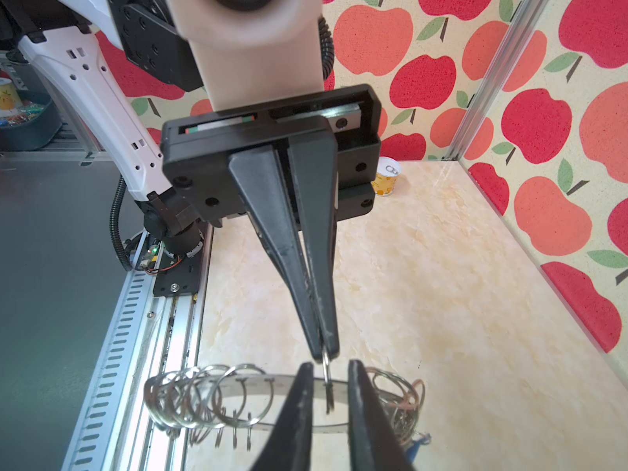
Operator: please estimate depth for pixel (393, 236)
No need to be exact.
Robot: About 0.59m
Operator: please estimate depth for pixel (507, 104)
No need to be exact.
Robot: About 0.66m
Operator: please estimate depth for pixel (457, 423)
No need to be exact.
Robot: About 0.39m
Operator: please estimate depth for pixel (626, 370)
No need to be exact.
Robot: About 0.46m
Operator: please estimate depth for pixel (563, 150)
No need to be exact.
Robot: About 0.54m
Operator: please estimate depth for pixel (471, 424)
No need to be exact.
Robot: About 0.39m
